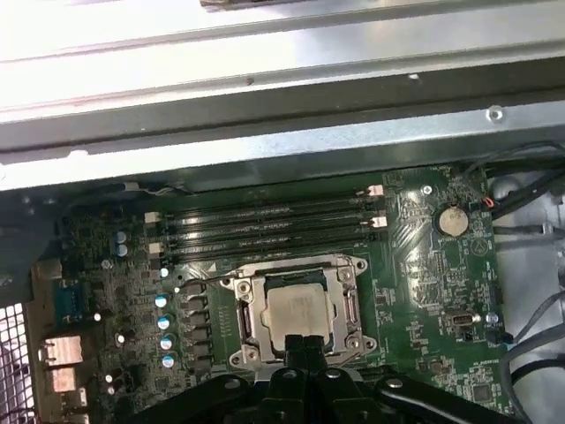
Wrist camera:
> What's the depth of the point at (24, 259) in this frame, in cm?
Around 18.2 centimetres.
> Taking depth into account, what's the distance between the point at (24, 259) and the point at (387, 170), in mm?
Somewhere around 225 millimetres.
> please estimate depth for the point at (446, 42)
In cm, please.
27.1 centimetres.
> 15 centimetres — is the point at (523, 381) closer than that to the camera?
no
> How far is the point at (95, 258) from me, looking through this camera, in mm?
Somewhere near 244 millimetres.
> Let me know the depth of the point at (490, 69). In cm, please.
The depth is 9.4 centimetres.
